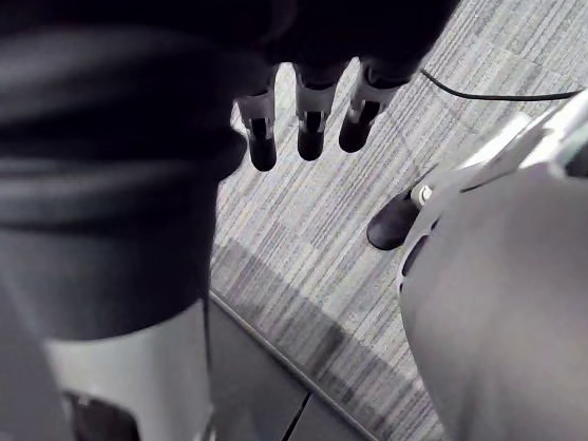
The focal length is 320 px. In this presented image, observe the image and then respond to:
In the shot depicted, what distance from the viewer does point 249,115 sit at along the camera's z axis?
162 mm

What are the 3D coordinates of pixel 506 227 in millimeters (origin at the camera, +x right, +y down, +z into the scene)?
(81, 3, 128)

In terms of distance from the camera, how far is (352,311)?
1.973ft

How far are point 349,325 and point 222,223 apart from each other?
1.103ft

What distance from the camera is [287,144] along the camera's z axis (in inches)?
25.84

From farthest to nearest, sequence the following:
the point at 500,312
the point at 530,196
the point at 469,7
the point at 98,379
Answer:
the point at 469,7 → the point at 530,196 → the point at 500,312 → the point at 98,379

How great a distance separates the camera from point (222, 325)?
353 mm

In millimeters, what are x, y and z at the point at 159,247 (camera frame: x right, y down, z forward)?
(-26, 5, 60)

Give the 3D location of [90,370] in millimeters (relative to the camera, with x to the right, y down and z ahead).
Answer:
(-40, 30, 60)

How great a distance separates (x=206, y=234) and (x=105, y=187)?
0.024m

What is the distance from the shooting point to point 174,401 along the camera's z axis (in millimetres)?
68

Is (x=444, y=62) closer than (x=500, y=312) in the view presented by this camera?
No

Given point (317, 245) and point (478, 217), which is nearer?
point (478, 217)

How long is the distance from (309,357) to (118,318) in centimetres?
61.5

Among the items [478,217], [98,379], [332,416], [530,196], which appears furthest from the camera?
[332,416]

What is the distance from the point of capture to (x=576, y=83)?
52.8cm

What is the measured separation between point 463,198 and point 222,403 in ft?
0.737

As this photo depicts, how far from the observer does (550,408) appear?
0.076 metres

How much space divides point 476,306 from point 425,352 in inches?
1.20

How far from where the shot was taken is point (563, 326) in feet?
0.274

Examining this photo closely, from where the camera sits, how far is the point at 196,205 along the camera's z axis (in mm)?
64

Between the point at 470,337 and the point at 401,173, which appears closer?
the point at 470,337

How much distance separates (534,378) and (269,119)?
0.149 m
